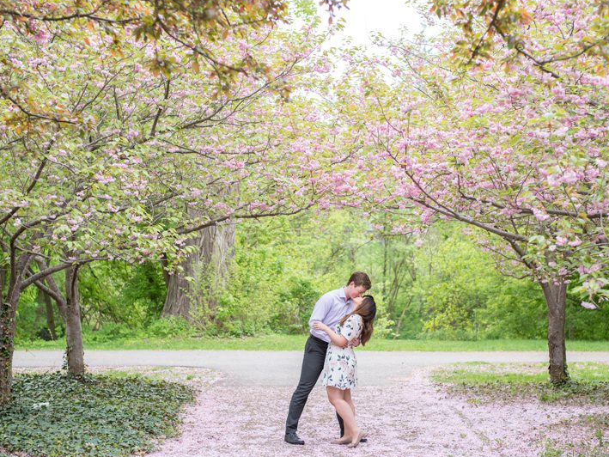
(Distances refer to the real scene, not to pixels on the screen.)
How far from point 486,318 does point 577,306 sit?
370 cm

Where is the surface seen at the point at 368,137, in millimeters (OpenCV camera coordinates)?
(778, -1118, 9099)

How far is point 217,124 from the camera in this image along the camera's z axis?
402 inches

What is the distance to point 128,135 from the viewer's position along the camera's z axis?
29.9 ft

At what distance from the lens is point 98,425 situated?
8051 millimetres

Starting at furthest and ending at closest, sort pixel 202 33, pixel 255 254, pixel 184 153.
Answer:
pixel 255 254 > pixel 184 153 > pixel 202 33

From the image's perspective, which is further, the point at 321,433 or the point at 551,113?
the point at 321,433

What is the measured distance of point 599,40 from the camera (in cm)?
520

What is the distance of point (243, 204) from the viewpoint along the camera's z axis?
10610mm

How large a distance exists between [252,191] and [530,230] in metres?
4.03

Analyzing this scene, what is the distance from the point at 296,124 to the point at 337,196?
4.49 ft

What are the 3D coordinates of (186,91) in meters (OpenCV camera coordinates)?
(-1.45, -1.69, 9.24)

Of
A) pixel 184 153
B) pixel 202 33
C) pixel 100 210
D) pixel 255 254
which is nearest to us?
pixel 202 33

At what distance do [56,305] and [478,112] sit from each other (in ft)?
73.9

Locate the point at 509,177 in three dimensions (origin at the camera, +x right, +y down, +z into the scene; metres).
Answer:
(2.18, -0.54, 7.85)

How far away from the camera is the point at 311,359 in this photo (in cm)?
770

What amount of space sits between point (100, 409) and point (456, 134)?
5.26m

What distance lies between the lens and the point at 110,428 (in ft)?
25.9

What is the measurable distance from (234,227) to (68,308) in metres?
13.4

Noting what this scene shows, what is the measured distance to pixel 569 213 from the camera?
6.56 metres

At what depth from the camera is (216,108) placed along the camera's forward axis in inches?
393

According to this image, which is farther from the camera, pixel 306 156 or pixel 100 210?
pixel 306 156

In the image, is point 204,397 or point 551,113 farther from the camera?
point 204,397
